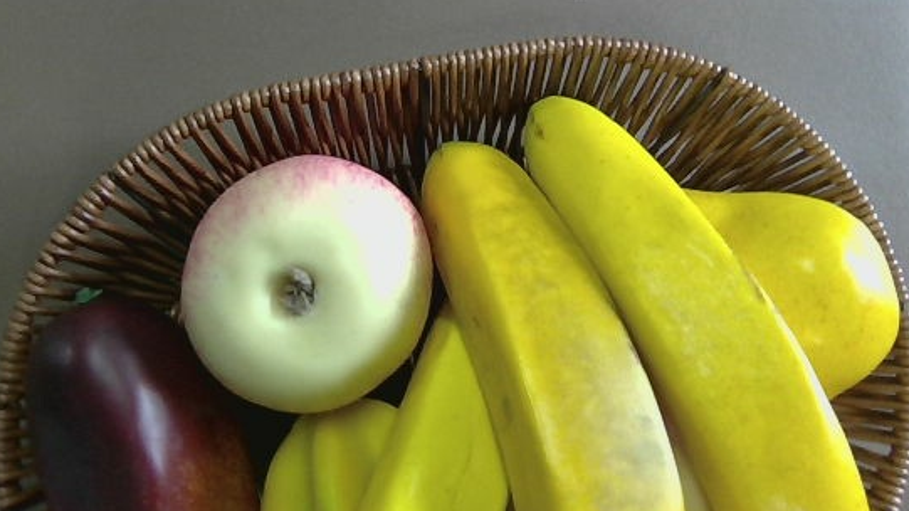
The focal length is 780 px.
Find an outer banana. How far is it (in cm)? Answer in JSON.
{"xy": [733, 377], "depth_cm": 20.6}
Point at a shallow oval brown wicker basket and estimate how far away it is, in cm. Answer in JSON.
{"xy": [714, 128], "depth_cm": 28.4}
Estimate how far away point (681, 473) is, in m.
0.21
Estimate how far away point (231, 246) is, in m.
0.23
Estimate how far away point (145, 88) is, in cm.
30.0
